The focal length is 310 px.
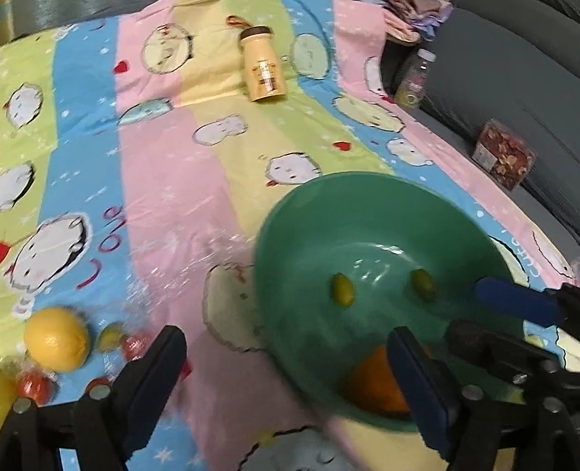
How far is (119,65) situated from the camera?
0.396 meters

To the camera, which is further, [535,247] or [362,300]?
[535,247]

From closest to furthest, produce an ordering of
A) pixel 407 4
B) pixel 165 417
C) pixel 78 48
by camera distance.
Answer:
1. pixel 165 417
2. pixel 78 48
3. pixel 407 4

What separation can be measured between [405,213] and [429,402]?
0.220 m

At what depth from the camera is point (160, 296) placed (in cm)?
22.4

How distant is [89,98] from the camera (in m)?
0.401

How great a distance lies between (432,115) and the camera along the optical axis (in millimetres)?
668

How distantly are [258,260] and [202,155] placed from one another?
0.238 meters

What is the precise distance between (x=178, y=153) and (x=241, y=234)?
165 mm

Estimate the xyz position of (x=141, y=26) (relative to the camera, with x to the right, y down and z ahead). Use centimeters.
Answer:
(-25.9, -36.9, 39.2)

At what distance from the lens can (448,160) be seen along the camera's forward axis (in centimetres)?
50.2

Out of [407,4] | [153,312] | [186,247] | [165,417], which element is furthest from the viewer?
[407,4]

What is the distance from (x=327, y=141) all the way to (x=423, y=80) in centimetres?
38.5

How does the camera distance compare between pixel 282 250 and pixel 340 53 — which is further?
pixel 340 53

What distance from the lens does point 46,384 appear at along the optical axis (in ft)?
0.519

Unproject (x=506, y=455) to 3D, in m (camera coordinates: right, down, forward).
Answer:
(0.189, 0.187, 0.159)

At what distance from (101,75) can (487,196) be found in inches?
27.18

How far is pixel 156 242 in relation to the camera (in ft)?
0.821

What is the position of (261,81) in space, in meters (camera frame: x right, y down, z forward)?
(-0.049, -0.264, 0.472)

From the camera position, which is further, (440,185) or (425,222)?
(440,185)

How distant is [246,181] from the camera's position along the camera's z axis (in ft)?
1.135

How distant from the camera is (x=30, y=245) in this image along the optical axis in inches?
9.38

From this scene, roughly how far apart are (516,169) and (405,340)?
0.581 metres
